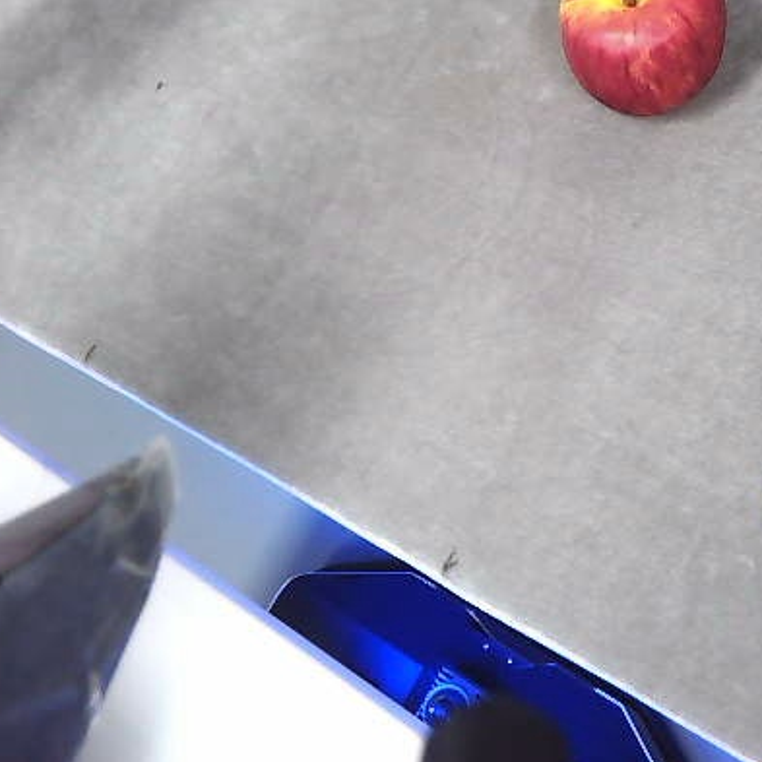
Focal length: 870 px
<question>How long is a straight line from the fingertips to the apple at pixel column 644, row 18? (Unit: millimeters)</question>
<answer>approximately 264 millimeters</answer>
